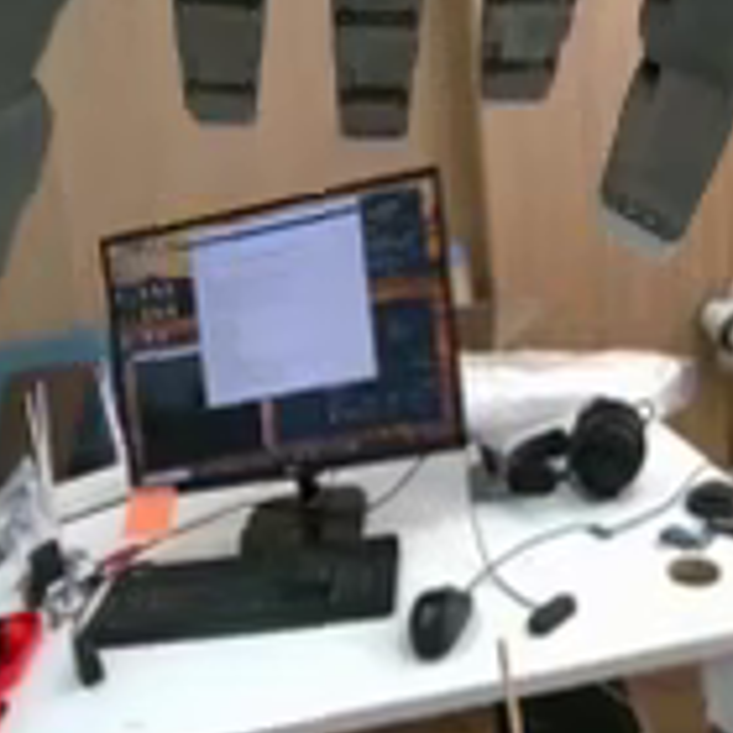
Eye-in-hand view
(1) So how far away from us is the monitor located at (285, 332) in this picture (mm)?
Solution: 1097 mm
(2) Guess how far the spot at pixel (143, 646) is from the lens. Measure in mm.
Solution: 935 mm
(3) does the spot at pixel (170, 384) exceed 2100 mm in distance from the camera
Solution: nope
(4) From where this photo was taken, how far away is the spot at pixel (374, 295) (mm)?
Solution: 1081 mm
